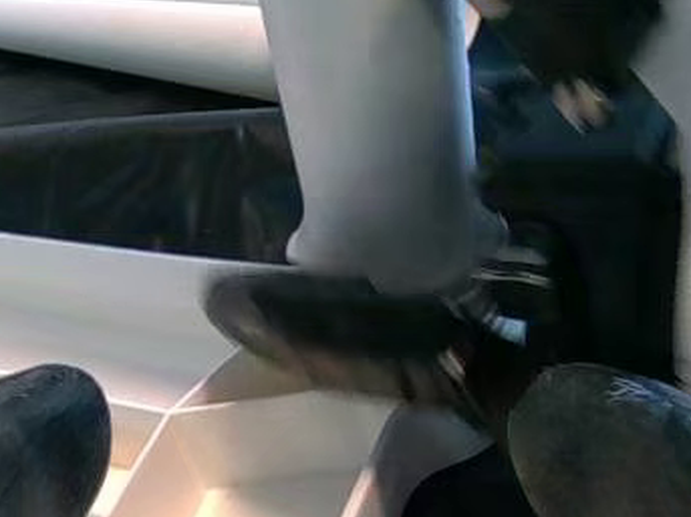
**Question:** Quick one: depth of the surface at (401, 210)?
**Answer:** 154 millimetres

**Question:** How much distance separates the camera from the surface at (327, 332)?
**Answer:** 159 millimetres

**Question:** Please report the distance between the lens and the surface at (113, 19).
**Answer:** 360 millimetres

